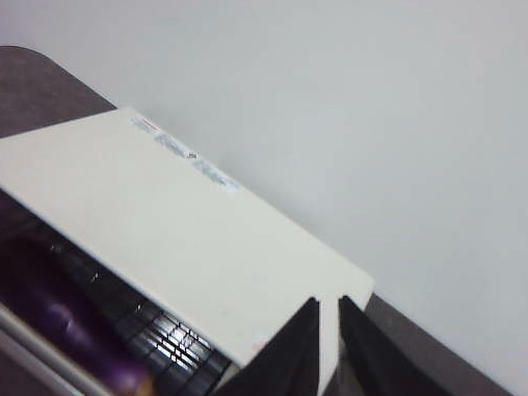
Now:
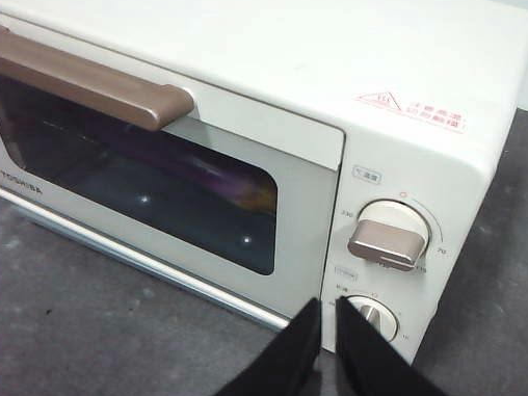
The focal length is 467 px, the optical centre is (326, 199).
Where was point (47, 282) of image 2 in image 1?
out of view
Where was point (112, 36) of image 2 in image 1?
[123, 258]
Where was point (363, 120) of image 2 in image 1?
hidden
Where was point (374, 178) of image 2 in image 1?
hidden
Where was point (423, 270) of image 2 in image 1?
out of view
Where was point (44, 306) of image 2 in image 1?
out of view
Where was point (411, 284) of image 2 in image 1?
out of view
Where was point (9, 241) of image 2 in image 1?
out of view
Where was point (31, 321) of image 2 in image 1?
out of view
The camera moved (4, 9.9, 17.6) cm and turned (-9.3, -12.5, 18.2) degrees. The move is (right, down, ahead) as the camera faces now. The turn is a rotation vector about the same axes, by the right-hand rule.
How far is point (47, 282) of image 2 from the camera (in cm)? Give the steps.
Match in image 1: out of view, so can't triangulate
Estimated depth ≈ 35.8 cm
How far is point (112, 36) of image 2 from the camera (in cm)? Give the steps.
Match in image 1: (123, 258)
Lens distortion: small
Without the rotation = (123, 258) rotated by (9.3, 12.5, -18.2) degrees = (250, 222)
Parallax in y = 222 - 36 = 186 px
Pixels from centre = 222 - 199 = 23 px
Depth = (focal length · move down - pixels from centre · move ahead) / parallax = (467 · 9.9 - 23 · 17.6) / 186 = (4623.3 - 404.8) / 186 = 4218.5 / 186 = 22.7 cm
